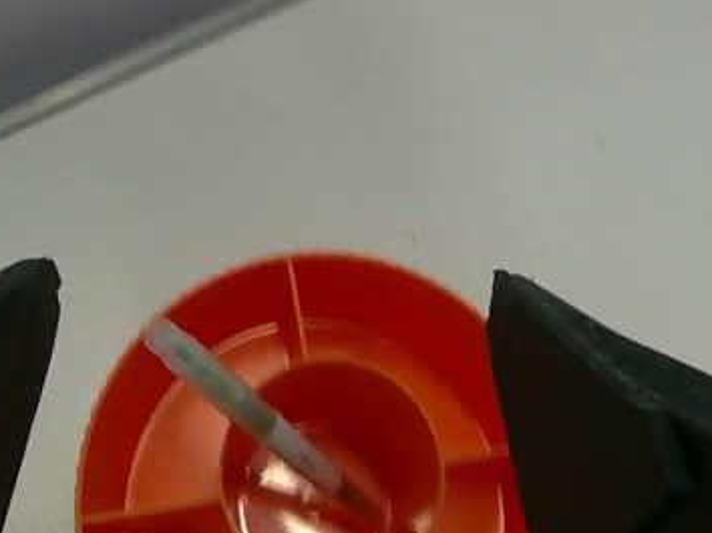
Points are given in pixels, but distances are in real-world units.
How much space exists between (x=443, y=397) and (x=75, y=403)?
0.161 meters

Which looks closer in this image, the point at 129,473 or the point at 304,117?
the point at 129,473

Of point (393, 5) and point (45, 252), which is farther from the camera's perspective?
point (393, 5)

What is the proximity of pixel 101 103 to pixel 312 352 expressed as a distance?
199mm

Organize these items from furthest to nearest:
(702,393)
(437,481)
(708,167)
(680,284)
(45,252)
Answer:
(708,167)
(680,284)
(45,252)
(437,481)
(702,393)

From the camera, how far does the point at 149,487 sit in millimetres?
245

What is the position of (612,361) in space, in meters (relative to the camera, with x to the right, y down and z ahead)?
(0.032, 0.012, 0.102)

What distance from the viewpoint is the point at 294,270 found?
268mm

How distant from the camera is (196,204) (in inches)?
14.71

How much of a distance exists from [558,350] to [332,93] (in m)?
0.312

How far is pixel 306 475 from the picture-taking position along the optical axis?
0.760ft

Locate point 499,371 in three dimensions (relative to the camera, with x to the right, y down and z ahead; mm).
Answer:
(25, 18, 145)

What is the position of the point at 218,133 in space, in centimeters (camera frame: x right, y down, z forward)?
(-6.9, -6.7, 39.0)

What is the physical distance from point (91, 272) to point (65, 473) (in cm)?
8.8

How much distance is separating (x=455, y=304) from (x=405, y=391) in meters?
0.049

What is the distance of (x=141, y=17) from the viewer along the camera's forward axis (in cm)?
42.4

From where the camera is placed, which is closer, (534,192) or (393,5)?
(534,192)

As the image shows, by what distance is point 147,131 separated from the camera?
15.21 inches

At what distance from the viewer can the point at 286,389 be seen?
23.6 centimetres

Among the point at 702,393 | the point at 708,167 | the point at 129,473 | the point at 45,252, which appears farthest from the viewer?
the point at 708,167

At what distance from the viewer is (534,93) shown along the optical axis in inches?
16.43

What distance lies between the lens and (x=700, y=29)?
1.462ft
